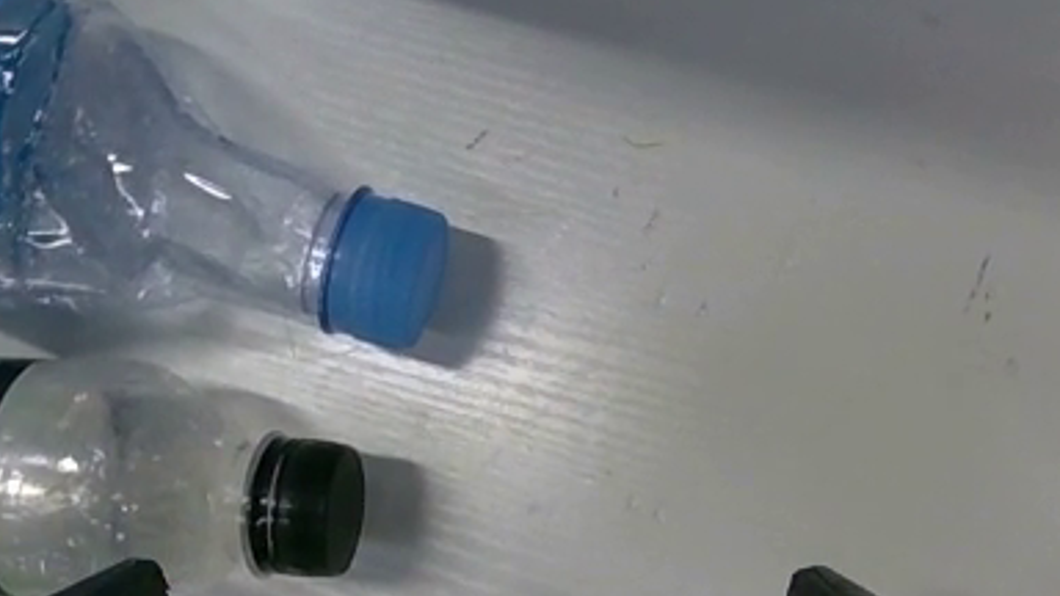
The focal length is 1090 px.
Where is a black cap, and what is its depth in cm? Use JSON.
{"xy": [307, 487], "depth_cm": 22.7}
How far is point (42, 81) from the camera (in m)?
0.233
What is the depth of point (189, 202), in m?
0.227
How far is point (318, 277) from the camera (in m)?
0.230
